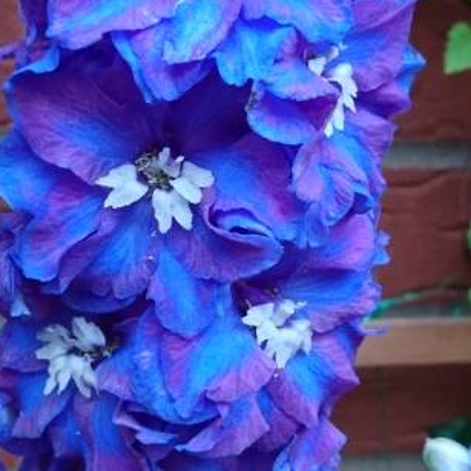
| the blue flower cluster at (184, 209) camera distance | 31.5 centimeters |
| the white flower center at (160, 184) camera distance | 31.5 centimeters |
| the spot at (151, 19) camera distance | 30.3 centimeters |
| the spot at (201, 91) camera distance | 31.0 centimeters |
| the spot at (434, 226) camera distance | 51.4 centimeters |
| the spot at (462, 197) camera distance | 51.1 centimeters |
